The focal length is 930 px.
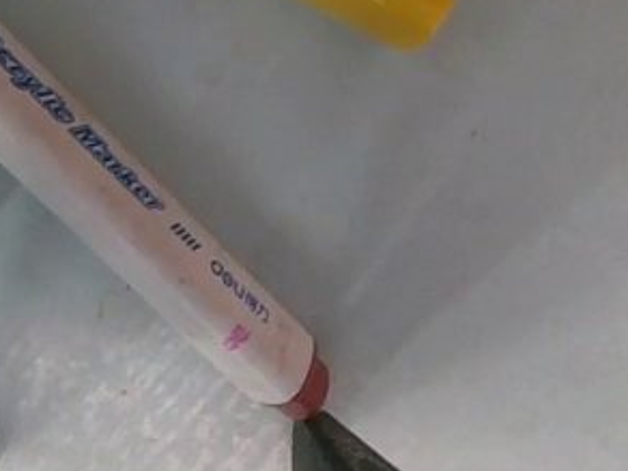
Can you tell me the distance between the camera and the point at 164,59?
0.398 ft

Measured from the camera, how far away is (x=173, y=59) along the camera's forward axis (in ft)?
0.399

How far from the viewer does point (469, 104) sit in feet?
0.434

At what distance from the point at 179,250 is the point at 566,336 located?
0.218 feet

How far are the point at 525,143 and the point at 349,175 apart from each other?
0.025 meters

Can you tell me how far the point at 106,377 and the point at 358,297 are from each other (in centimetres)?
4.1

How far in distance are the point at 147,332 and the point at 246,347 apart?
21 millimetres

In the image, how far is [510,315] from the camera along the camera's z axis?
0.149 meters

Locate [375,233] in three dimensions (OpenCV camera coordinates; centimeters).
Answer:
(0.8, 0.0, 13.8)

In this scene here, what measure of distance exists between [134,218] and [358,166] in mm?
34

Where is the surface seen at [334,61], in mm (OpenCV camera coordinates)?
(2, -23, 126)

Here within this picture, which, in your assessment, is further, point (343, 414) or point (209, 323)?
point (343, 414)

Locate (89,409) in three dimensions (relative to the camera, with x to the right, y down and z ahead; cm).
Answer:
(-3.6, 2.8, 14.3)

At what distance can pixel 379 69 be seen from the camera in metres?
0.128

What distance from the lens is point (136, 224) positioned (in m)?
0.117

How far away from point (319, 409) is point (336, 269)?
2.3cm

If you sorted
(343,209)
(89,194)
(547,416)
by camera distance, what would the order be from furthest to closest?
(547,416) > (343,209) > (89,194)

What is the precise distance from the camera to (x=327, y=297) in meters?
0.142

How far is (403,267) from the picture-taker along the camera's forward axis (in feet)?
0.465

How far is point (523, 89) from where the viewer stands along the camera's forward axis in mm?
133

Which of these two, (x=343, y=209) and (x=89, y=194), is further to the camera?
(x=343, y=209)

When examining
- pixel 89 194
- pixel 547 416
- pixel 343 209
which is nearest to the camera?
pixel 89 194
